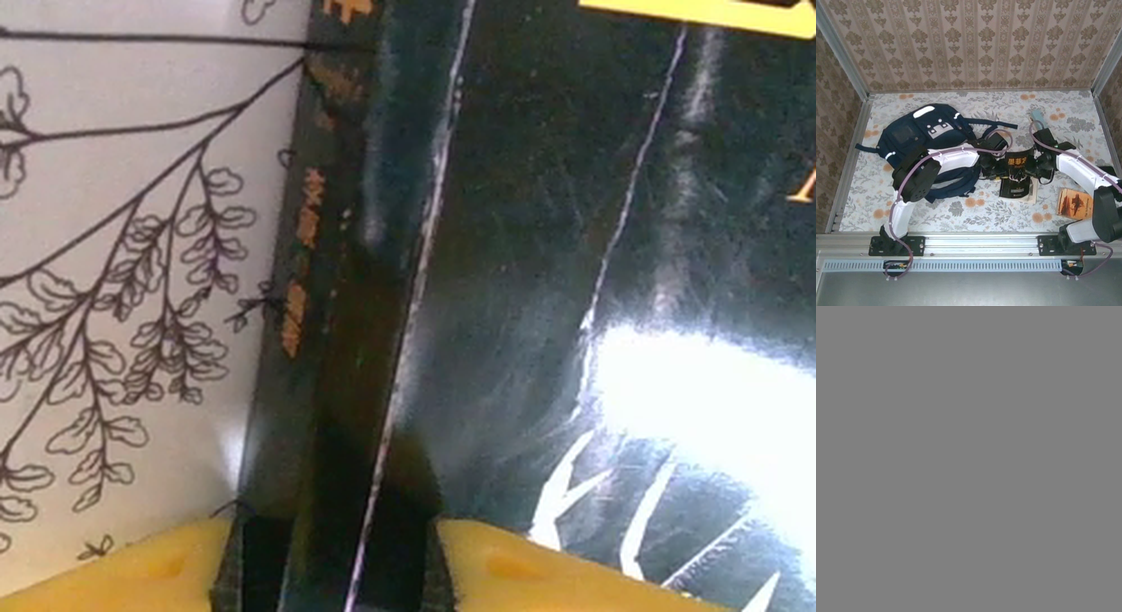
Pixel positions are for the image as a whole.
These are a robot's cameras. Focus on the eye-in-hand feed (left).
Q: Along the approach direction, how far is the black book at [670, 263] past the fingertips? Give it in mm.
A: 5 mm
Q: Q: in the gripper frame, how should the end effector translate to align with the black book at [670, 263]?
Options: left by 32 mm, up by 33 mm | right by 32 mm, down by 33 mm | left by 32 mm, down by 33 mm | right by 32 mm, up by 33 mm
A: right by 32 mm, up by 33 mm
